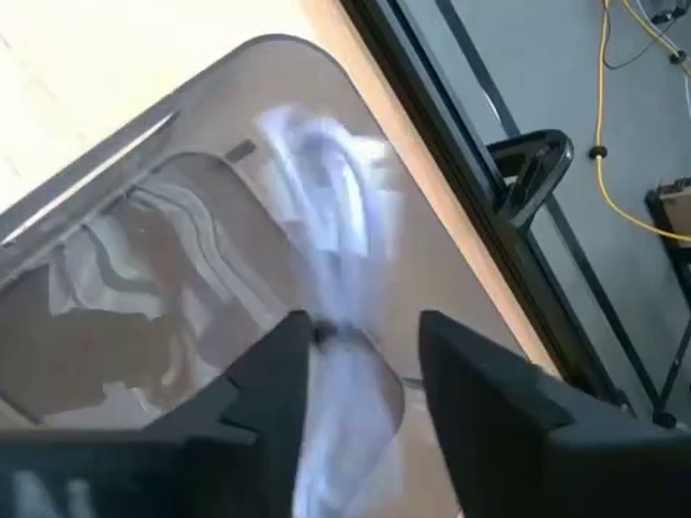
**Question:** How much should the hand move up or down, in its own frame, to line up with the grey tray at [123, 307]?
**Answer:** 2.2 centimetres down

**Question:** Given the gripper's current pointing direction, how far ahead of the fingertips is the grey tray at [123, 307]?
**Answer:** 6.6 centimetres

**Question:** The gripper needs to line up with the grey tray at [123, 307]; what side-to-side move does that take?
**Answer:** 8.2 centimetres to the left

